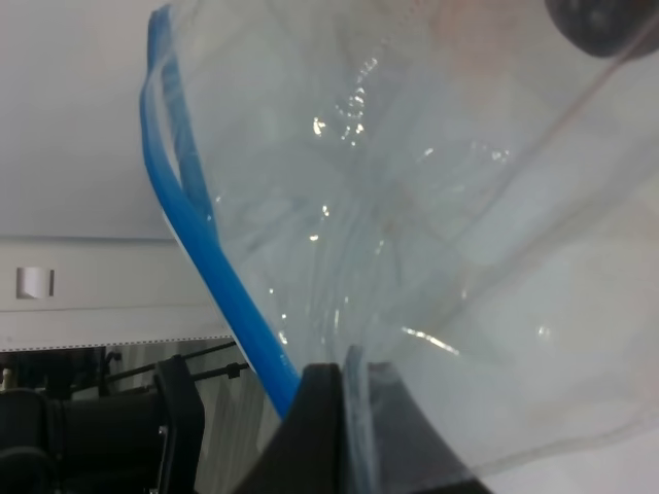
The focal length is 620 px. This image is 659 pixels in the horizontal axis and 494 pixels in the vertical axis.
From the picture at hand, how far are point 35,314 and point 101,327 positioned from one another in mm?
143

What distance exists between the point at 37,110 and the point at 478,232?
0.706 m

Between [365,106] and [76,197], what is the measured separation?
669 mm

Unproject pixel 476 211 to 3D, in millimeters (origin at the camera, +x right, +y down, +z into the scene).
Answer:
(73, -19, 305)

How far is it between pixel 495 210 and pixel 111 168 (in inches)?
28.34

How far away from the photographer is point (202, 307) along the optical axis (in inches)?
60.50

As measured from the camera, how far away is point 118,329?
1.482 m

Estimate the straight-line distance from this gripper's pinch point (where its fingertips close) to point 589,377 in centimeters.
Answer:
4.3

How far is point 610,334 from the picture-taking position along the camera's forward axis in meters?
0.250

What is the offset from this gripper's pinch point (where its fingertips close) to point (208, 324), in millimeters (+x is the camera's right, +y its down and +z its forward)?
(-303, 156, 1439)

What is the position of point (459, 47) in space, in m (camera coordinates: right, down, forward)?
(0.067, -0.103, 0.318)

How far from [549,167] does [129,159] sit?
73.0 centimetres

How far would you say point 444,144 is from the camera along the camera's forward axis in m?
0.323

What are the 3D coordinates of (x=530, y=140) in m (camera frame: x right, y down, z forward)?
(0.094, -0.051, 0.289)

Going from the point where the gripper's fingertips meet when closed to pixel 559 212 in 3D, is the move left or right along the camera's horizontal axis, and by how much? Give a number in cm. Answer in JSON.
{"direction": "right", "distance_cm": 9.7}

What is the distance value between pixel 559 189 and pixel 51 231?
827 millimetres

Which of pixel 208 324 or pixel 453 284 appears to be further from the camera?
pixel 208 324

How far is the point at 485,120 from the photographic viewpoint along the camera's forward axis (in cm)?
30.7

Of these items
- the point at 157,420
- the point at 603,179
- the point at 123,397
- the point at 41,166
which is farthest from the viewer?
the point at 41,166

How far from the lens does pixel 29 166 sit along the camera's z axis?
0.858 m

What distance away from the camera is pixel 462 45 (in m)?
0.317

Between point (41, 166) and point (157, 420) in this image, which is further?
point (41, 166)

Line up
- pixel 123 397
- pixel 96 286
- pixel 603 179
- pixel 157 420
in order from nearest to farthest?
pixel 123 397 → pixel 603 179 → pixel 157 420 → pixel 96 286

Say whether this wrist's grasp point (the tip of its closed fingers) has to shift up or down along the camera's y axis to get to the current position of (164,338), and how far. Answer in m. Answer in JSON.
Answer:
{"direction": "down", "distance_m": 0.185}

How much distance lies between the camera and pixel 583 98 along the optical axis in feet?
0.891

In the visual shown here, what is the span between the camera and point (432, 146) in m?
0.328

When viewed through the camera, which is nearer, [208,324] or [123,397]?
[123,397]
